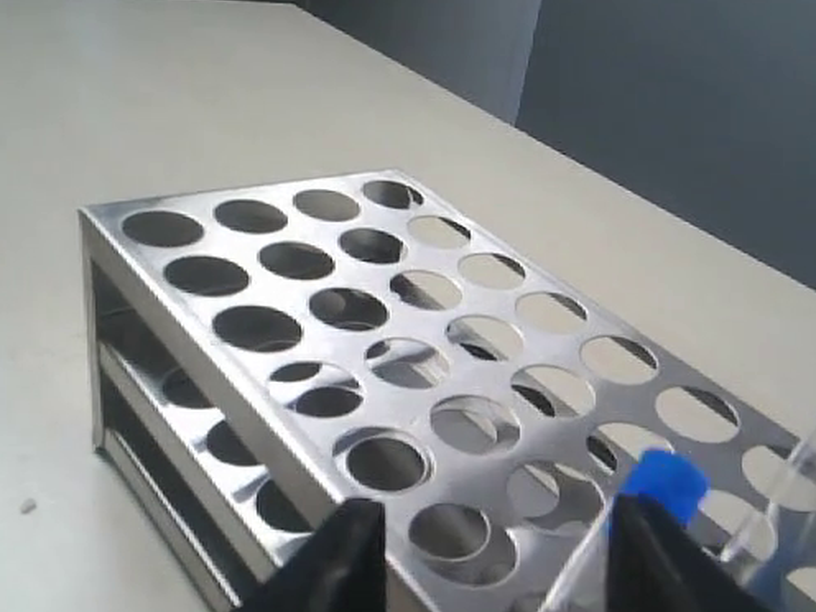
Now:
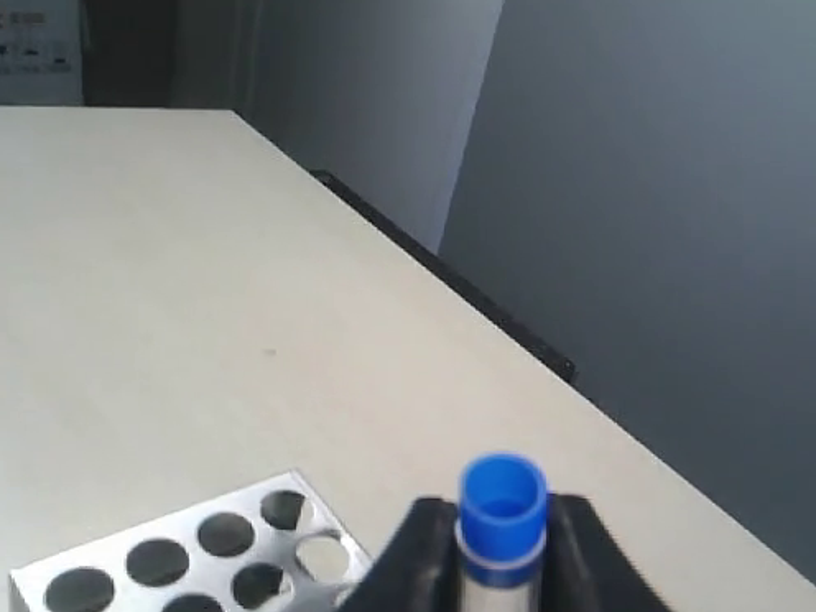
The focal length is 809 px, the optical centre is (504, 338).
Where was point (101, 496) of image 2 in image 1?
hidden
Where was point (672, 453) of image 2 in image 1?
hidden
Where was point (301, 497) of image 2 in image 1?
[409, 188]
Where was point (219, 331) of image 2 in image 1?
[295, 155]
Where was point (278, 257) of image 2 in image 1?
[350, 106]
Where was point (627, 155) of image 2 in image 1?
[710, 15]
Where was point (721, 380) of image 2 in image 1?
out of view
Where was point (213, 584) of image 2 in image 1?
[316, 238]
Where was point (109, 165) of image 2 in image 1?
[170, 33]
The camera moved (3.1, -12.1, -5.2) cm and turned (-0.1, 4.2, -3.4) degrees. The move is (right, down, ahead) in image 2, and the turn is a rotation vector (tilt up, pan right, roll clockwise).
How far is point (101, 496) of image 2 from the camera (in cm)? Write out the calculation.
Same point in image 1: hidden, so can't triangulate
Depth: about 41.2 cm
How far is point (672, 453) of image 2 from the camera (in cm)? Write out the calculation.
Same point in image 1: hidden, so can't triangulate
Depth: about 93.8 cm
